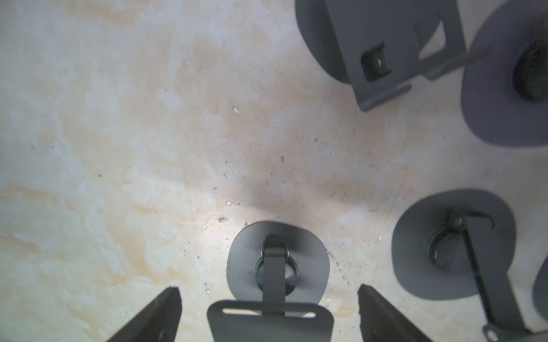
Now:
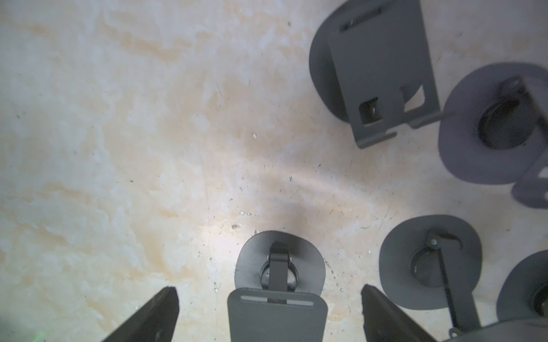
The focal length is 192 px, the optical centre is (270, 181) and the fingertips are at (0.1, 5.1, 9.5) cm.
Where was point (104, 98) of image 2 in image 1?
[55, 79]
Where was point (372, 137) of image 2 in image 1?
[379, 95]
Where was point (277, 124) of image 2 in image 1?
[262, 93]
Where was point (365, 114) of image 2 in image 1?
[369, 69]
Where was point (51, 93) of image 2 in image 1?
out of view
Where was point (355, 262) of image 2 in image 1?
[363, 250]
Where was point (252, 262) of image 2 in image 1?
[245, 258]
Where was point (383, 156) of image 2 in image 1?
[393, 122]
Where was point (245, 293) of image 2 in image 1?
[228, 305]
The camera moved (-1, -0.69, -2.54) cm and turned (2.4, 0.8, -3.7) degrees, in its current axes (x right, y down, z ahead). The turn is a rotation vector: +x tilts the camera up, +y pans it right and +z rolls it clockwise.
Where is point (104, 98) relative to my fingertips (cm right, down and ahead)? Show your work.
In image 1: (55, 79)
Lens distortion: small
Corrected for the turn = (55, 79) rotated by (-2.4, -0.8, 3.7) degrees = (61, 74)
Shift in x = 61 - 104 = -43 px
Pixels from centre = 61 - 270 = -209 px
Depth = (focal length * move right - pixels from centre * move ahead) / shift = (192 * (-1) - (-209) * (-2.54)) / (-43) = (-192 - 530.86) / (-43) = -722.86 / (-43) = 16.8 cm
Right of the camera ≈ -14.6 cm
Down from the camera ≈ -6.8 cm
Offset = (right, down, depth) - fingertips = (-14.6, -6.8, 16.8) - (0.1, 5.1, 9.5) = (-14.7, -11.9, 7.3) cm
If I closed now, would that point be between the fingertips? no
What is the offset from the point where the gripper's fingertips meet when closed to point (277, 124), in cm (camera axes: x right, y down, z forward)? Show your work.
In image 1: (262, 93)
Lens distortion: small
Corrected for the turn = (262, 93) rotated by (-2.4, -0.8, 3.7) degrees = (265, 102)
Shift in y = 102 - 124 = -22 px
Pixels from centre = 102 - 181 = -79 px
Depth = (focal length * move down - pixels from centre * move ahead) / shift = (192 * (-0.69) - (-79) * (-2.54)) / (-22) = (-132.48 - 200.66) / (-22) = -333.14 / (-22) = 15.1 cm
Right of the camera ≈ 0.6 cm
Down from the camera ≈ -4.2 cm
Offset = (right, down, depth) - fingertips = (0.6, -4.2, 15.1) - (0.1, 5.1, 9.5) = (0.5, -9.3, 5.6) cm
If I closed now, would that point be between the fingertips? no
